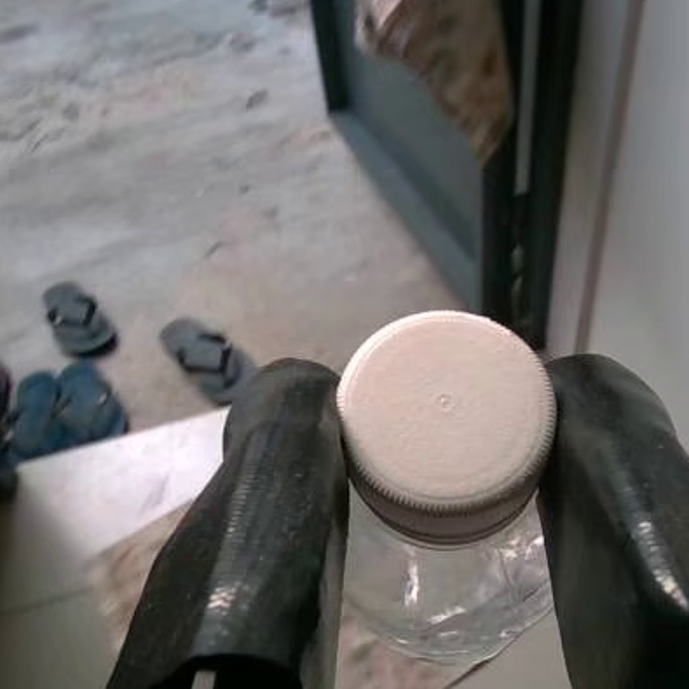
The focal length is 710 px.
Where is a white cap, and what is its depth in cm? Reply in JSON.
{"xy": [445, 395], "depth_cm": 8.8}
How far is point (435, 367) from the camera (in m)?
0.091
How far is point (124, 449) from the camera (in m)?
1.073
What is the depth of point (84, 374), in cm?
123.1
